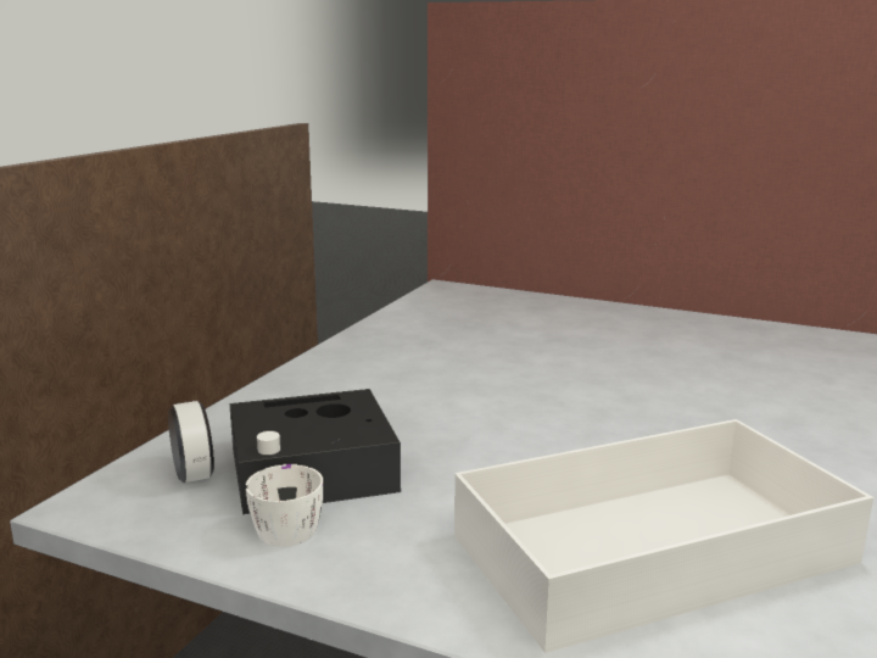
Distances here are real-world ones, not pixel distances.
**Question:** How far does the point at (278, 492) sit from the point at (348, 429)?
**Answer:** roughly 0.106 m

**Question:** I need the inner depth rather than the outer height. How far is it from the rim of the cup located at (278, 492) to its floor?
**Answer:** roughly 0.047 m

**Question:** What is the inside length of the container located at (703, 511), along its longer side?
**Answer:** roughly 0.326 m

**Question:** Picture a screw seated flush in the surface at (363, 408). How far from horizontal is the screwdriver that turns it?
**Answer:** roughly 90 deg

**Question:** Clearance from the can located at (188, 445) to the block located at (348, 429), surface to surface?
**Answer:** roughly 0.023 m

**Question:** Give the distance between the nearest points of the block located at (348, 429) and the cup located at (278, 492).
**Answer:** roughly 0.007 m

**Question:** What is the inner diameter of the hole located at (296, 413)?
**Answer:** roughly 0.026 m

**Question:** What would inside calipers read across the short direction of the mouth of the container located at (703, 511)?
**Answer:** roughly 0.175 m

